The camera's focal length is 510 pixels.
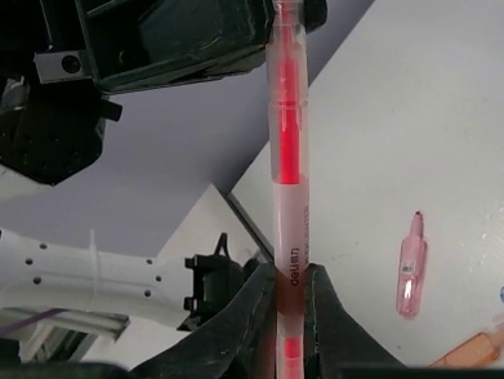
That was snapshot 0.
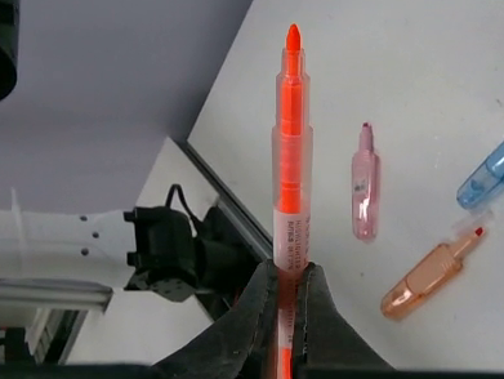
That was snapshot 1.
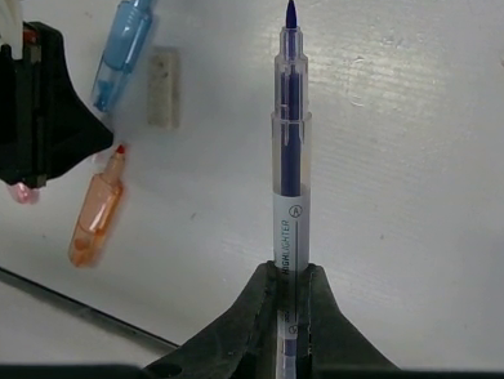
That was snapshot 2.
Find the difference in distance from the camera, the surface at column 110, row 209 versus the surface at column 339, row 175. Depth-wise, the surface at column 110, row 209 exceeds the surface at column 339, row 175 by 8.9 cm.
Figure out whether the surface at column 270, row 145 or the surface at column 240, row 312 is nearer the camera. Comparing the surface at column 240, row 312 with the surface at column 270, row 145, the nearer to the camera is the surface at column 240, row 312.
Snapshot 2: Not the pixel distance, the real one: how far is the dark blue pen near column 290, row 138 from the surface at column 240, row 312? The dark blue pen near column 290, row 138 and the surface at column 240, row 312 sit about 4.4 cm from each other.
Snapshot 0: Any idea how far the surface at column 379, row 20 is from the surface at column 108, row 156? distance from the surface at column 379, row 20 to the surface at column 108, row 156 is roughly 44.8 cm
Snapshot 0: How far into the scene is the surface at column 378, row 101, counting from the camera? Looking through the camera, the surface at column 378, row 101 is about 67.1 cm away.
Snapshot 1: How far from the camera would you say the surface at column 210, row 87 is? From the look of it, the surface at column 210, row 87 is 81.2 cm from the camera.
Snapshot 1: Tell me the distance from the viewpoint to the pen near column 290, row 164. Along the camera's viewing axis, the pen near column 290, row 164 is 12.4 cm out.
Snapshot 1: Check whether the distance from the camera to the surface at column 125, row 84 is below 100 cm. Yep
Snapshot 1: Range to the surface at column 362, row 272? The camera sees the surface at column 362, row 272 at a depth of 46.8 cm.
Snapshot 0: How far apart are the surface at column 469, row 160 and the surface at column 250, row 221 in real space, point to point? distance from the surface at column 469, row 160 to the surface at column 250, row 221 is roughly 34.2 cm
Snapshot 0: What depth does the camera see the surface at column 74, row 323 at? The z-distance from the camera to the surface at column 74, row 323 is 84.6 cm.
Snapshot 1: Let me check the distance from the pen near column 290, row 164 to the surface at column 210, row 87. The real-world distance between the pen near column 290, row 164 and the surface at column 210, row 87 is approximately 70.9 cm.
